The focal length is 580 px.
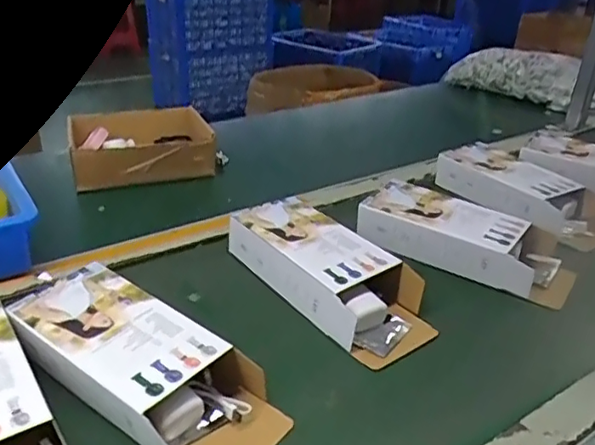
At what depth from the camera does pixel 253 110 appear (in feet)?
8.741

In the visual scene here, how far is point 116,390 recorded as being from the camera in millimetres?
436

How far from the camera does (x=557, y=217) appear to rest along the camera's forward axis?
2.475ft

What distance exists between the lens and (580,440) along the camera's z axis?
474 millimetres

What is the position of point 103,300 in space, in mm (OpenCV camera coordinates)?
(-178, 71, 527)

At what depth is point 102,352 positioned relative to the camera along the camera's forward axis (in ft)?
1.535

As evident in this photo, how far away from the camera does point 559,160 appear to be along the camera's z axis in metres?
0.863

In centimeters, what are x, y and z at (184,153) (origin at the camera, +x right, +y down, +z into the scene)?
(-16.7, -10.2, 84.7)

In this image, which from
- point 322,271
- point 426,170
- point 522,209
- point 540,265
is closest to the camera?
point 322,271

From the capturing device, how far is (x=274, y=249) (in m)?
0.628

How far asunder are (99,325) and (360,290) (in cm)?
25.9

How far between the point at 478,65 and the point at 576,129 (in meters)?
0.318

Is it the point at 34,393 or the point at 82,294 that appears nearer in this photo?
the point at 34,393

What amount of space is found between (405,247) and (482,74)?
2.745 feet

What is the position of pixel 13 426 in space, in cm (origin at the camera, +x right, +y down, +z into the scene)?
(-19.9, 14.3, 40.4)

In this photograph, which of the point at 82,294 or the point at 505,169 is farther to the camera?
the point at 505,169

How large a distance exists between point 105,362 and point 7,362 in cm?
7.6

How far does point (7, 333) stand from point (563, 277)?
593 mm

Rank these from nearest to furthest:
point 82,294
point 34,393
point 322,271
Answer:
1. point 34,393
2. point 82,294
3. point 322,271

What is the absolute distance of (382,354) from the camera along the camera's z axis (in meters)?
0.556

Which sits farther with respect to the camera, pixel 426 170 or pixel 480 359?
pixel 426 170

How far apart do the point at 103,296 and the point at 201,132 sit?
52.0 cm

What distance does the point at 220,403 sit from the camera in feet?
1.589
